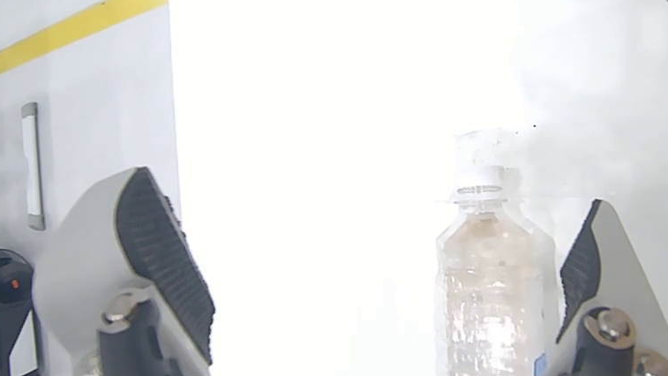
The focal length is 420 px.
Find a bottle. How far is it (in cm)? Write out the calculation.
Pixel: (490, 297)
Endpoints: (438, 300), (543, 298)
Size in pixels = √((543 - 438)² + (300 - 298)²) = 105 px
True size ≈ 6.8 cm
Distance from the camera = focal length · true size / size in pixels = 420 · 6.8 / 105 = 27.2 cm
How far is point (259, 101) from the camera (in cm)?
35.8
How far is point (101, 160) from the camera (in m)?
1.38
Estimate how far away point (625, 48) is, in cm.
24.6
